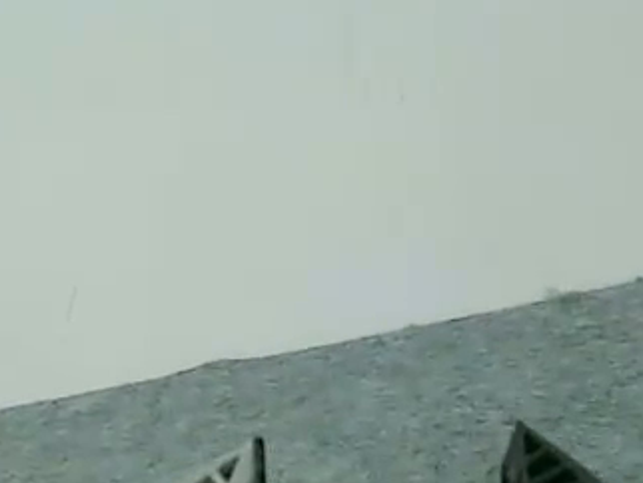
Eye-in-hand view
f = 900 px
> Say the depth of pixel column 2, row 304. Answer in cm. Roughly is fine. Just the number.
48
> How far away does pixel column 228, row 422 sit from the point where this was shot? Answer in cm. Roughly is fine. Just the number.
43
> What's the distance from my viewpoint to pixel column 534, row 368? Answer in cm. Roughly is fine. Just the number.
42
